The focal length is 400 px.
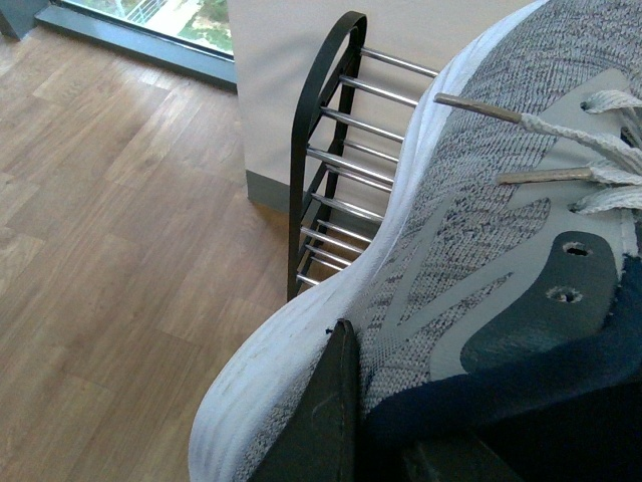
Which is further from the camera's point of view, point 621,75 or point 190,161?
point 190,161

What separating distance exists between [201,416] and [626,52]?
17.8 centimetres

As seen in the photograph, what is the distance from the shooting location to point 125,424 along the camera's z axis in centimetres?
70.7

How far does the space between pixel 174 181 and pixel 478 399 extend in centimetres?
100.7

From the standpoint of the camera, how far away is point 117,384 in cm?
73.9

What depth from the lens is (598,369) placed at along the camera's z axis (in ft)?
0.200

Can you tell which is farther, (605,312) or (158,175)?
(158,175)

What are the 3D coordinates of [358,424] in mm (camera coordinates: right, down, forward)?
(6, 29, 66)

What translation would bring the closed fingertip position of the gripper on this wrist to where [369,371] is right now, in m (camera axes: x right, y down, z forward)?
(0.000, 0.002, -0.028)

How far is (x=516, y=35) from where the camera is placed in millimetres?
147

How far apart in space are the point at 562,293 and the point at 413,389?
0.104ft

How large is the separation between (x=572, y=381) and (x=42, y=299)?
96.2 centimetres

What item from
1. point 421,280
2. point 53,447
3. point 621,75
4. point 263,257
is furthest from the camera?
point 263,257

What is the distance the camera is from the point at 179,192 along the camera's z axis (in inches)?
37.81

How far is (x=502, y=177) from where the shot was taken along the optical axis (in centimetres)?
9.5

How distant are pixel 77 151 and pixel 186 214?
33.9 centimetres

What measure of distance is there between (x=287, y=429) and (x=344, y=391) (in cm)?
1.1

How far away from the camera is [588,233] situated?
0.078 m

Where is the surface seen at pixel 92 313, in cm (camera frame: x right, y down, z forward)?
(-45.7, 13.6, 79.8)

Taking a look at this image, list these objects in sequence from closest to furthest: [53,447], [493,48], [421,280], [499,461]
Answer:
1. [499,461]
2. [421,280]
3. [493,48]
4. [53,447]

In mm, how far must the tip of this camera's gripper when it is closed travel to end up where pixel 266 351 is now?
40

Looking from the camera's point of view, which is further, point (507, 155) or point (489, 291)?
point (507, 155)

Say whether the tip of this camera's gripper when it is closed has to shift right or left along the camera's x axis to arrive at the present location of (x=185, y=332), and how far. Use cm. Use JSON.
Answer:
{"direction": "left", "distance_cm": 27.9}

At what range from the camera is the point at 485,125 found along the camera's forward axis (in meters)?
0.117

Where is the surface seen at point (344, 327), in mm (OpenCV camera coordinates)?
(5, 17, 85)

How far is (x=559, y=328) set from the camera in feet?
0.219

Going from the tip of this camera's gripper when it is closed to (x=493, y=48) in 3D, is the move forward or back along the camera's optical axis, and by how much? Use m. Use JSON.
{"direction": "forward", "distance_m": 0.050}
